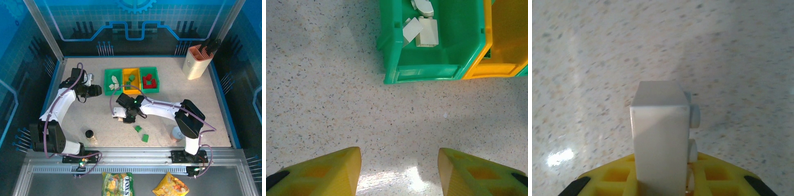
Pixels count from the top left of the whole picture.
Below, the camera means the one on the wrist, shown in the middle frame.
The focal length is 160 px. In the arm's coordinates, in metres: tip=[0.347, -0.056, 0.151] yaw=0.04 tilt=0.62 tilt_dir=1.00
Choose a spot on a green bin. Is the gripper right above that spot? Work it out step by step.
Green bin: at (430, 73)
Spot straight below the gripper: (362, 124)
Gap right in the image ≈ 0.084 m
Gap up in the image ≈ 0.070 m
Image right, in the arm's axes = (cos(yaw), sin(yaw)) = (cos(0.04), sin(0.04)) = (0.999, 0.040)
Image up, in the arm's axes = (-sin(yaw), cos(yaw)) = (-0.040, 0.999)
Move = gap right × image right + gap up × image up = 0.084 × (0.999, 0.040) + 0.070 × (-0.040, 0.999) = (0.081, 0.073) m
New position = tip + move = (0.347, -0.056) + (0.081, 0.073) = (0.428, 0.017) m
Length of the move = √(0.081² + 0.073²) = 0.109 m
Lined up (within 0.02 m)? 0.109 ≥ 0.02, so no
